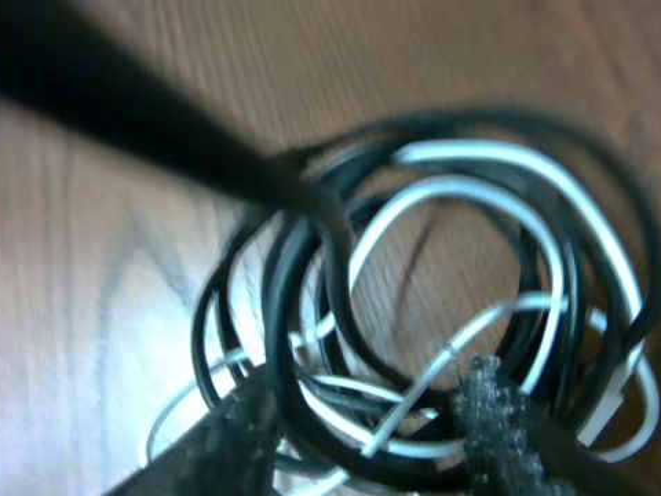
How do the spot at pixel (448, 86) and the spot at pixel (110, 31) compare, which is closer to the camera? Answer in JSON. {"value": "spot at pixel (448, 86)"}
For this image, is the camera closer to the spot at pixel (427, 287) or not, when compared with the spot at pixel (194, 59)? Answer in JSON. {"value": true}
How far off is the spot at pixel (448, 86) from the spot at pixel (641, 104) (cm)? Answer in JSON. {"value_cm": 7.8}
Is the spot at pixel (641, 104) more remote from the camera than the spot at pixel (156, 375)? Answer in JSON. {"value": false}
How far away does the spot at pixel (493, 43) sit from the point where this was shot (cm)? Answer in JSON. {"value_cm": 19.6}
